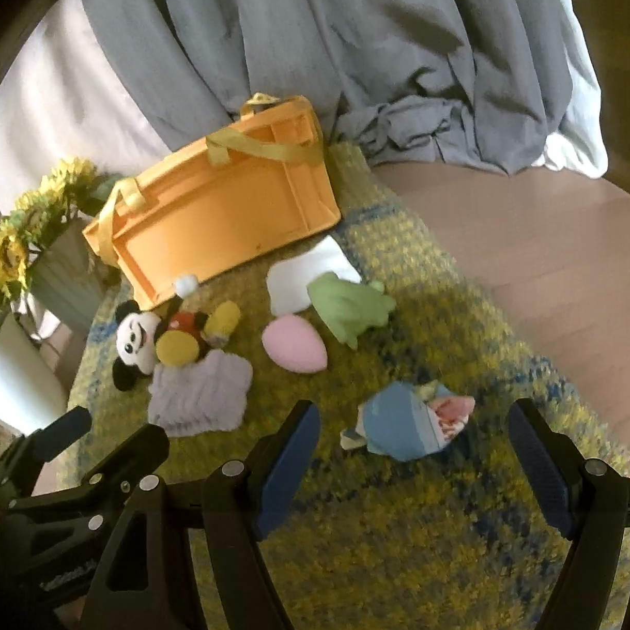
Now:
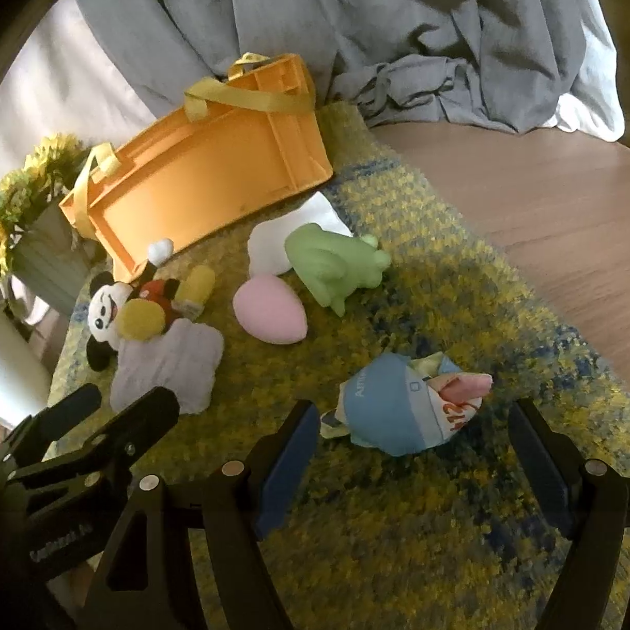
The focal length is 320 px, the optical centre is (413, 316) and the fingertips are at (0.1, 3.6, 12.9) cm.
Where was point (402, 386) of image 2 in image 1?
[408, 406]
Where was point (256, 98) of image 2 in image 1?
[272, 148]
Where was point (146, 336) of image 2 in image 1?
[182, 363]
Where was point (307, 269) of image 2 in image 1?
[328, 312]
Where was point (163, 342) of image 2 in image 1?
[199, 369]
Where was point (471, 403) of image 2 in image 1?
[460, 419]
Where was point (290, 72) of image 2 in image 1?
[303, 124]
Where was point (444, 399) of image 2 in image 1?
[439, 416]
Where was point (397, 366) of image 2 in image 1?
[403, 391]
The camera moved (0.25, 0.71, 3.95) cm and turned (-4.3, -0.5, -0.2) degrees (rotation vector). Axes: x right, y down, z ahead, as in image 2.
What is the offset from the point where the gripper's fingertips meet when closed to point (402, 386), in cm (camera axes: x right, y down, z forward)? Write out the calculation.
Same point in image 1: (408, 406)
Lens distortion: small
Without the rotation = (408, 406) rotated by (4.3, 0.5, 0.2) degrees = (411, 381)
Disparity in x = 411 - 402 = 9 px, too small to triangulate
Depth ≈ 11.6 cm
Right of the camera = (x - centre x) * depth / focal length = (402 - 413) * 11.6 / 320 = -0.4 cm
Down from the camera = (y - centre y) * depth / focal length = (386 - 316) * 11.6 / 320 = 2.5 cm
Offset = (right, down, depth) - fingertips = (-0.4, 2.5, 11.6) - (0.1, 3.6, 12.9) = (-0.5, -1.1, -1.3) cm
Between the fingers? maybe
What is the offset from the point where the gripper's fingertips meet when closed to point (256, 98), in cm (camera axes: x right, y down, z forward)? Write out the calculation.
Same point in image 1: (272, 148)
Lens distortion: too large to triangulate
Depth ≈ 18.8 cm
Right of the camera ≈ -12.6 cm
Down from the camera ≈ -17.6 cm
Offset = (right, down, depth) - fingertips = (-12.6, -17.6, 18.8) - (0.1, 3.6, 12.9) = (-12.7, -21.2, 5.9) cm
Between the fingers? no
